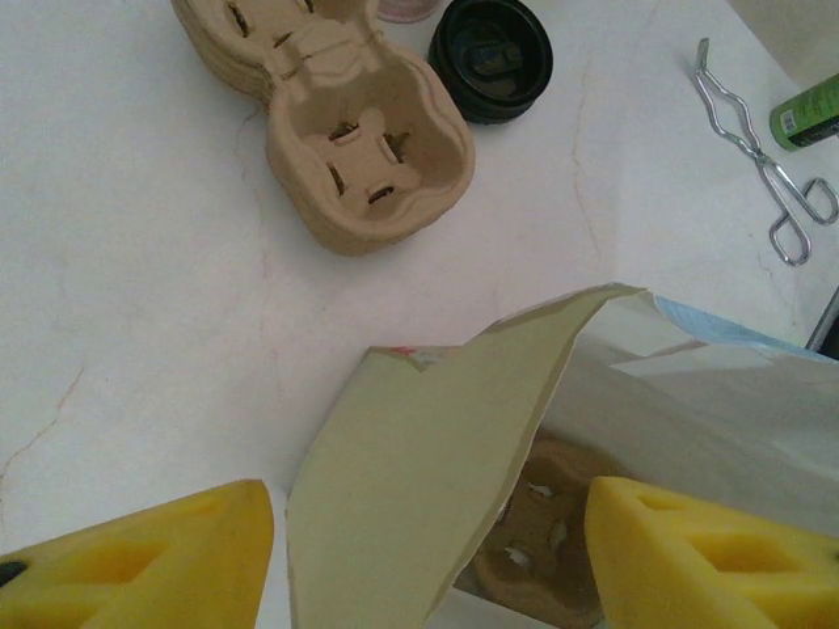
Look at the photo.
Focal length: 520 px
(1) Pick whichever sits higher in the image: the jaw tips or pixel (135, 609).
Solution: The jaw tips.
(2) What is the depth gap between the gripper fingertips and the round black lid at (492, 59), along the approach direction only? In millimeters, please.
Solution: 360 millimeters.
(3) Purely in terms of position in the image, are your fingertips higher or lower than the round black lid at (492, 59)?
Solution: Lower.
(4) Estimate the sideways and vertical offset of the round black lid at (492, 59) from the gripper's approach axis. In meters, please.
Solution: Right: 0.050 meters / up: 0.077 meters.
